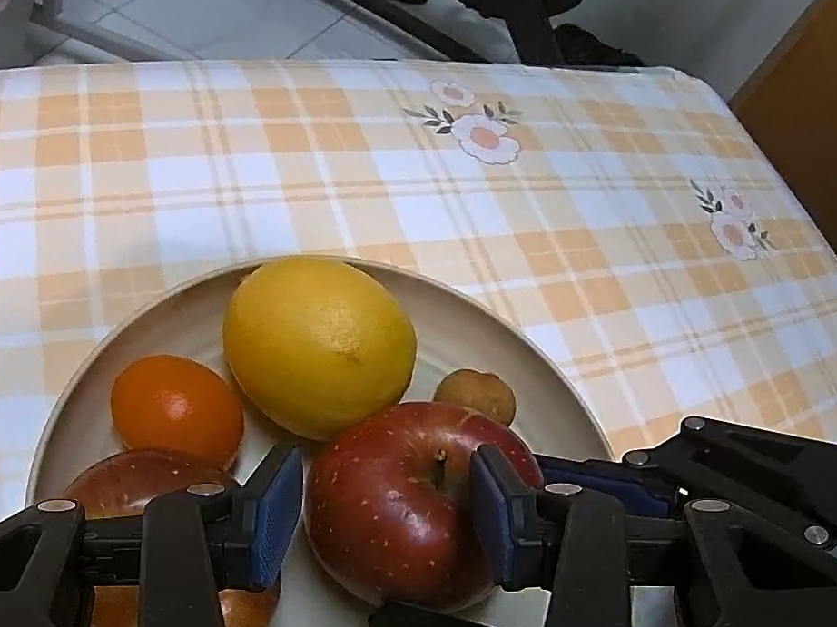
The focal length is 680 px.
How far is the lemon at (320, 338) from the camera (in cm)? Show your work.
Real span ≈ 5.4 cm
Edge pixels: (238, 385), (393, 298)
Span in pixels = √((393 - 238)² + (385 - 298)²) = 178 px
Distance = focal length · real span / span in pixels = 680 · 5.4 / 178 = 20.6 cm
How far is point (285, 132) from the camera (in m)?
0.311
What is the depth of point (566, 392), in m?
0.245
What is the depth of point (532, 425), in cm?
25.1
